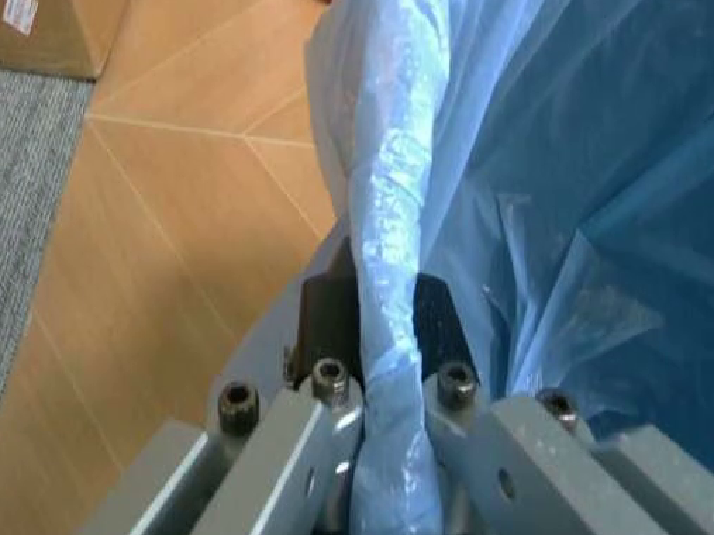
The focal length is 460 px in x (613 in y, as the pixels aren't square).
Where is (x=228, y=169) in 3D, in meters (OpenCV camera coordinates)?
(-0.157, -0.090, 0.550)

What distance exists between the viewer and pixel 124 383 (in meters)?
0.432

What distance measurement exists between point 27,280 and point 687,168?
1.804ft

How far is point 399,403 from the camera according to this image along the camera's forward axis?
91 mm

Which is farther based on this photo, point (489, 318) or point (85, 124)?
point (85, 124)

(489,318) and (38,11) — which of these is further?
(38,11)

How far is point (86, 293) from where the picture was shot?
1.502ft

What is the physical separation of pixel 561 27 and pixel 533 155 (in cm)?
5.9

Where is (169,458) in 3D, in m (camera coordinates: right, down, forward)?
(-0.031, 0.024, 0.074)

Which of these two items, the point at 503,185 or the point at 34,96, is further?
the point at 34,96

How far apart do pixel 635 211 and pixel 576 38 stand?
0.085 meters

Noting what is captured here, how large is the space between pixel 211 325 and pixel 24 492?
195 mm

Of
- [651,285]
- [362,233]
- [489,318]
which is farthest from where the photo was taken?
[489,318]

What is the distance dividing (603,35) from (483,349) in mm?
144

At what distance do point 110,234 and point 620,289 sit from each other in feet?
1.563

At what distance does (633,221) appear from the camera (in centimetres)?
24.4

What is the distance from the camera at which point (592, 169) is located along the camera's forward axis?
0.239 metres

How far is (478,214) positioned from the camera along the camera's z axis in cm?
26.6

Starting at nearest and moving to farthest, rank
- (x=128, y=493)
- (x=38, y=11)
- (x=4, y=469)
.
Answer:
(x=128, y=493) → (x=4, y=469) → (x=38, y=11)

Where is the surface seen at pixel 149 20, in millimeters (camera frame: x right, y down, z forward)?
(-290, -260, 619)

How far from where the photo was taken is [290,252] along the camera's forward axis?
0.530 metres

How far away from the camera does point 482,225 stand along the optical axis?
269 mm

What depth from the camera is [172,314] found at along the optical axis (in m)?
0.468
